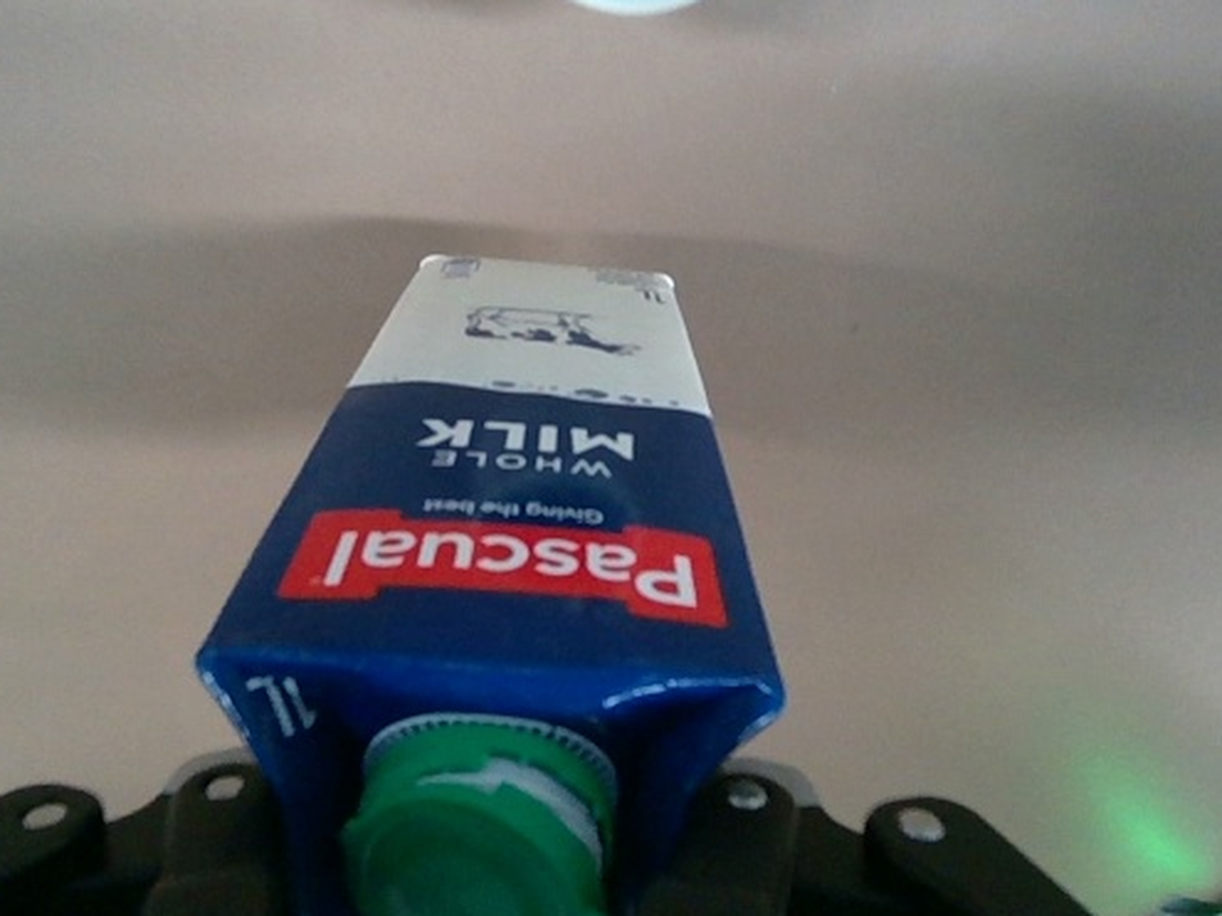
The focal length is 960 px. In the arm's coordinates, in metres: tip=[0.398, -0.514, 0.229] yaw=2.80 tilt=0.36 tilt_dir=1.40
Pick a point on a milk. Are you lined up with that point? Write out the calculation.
Milk: pixel (519, 519)
Where the gripper would land: (499, 281)
Error right in the image: about 0.004 m
Error up in the image: about 0.051 m (as if seen from straight overhead; perspective puts the point's pixel below the landing spot)
Image right, in the arm's axes = (cos(yaw), sin(yaw)) = (cos(2.80), sin(2.80)) = (-0.942, 0.335)
Image up, in the arm's axes = (-sin(yaw), cos(yaw)) = (-0.335, -0.942)
Move = error right * image right + error up * image up = 0.004 * (-0.942, 0.335) + 0.051 * (-0.335, -0.942) = (-0.021, -0.047) m
Target = tip + move = (0.398, -0.514) + (-0.021, -0.047) = (0.377, -0.561) m
Distance to move = sqrt((-0.021)^2 + (-0.047)^2) = 0.051 m
Lined up (within 0.02 m)? 0.051 >= 0.02, so no
